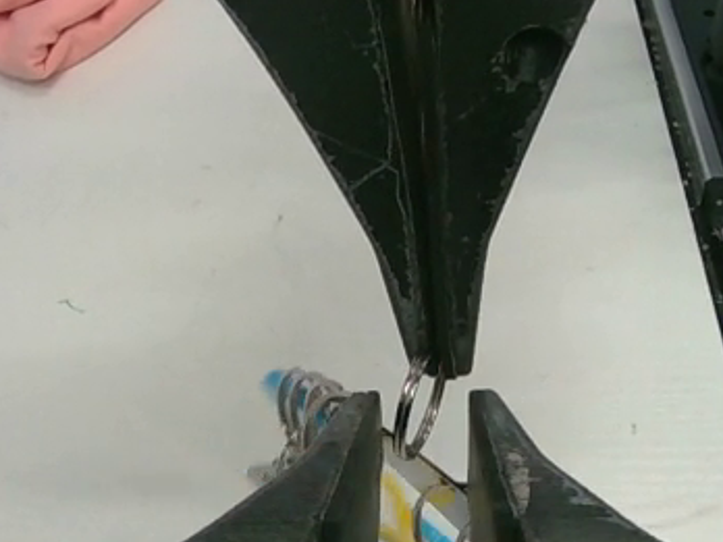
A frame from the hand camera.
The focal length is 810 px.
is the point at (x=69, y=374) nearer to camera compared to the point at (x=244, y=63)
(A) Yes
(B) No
A
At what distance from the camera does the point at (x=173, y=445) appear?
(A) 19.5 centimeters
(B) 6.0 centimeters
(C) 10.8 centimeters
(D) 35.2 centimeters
D
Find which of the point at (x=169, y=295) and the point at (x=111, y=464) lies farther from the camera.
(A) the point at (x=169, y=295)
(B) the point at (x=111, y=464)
A
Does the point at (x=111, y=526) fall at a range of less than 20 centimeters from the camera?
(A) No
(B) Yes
A
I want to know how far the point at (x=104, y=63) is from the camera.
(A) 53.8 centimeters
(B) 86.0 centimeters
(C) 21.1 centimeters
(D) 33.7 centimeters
A
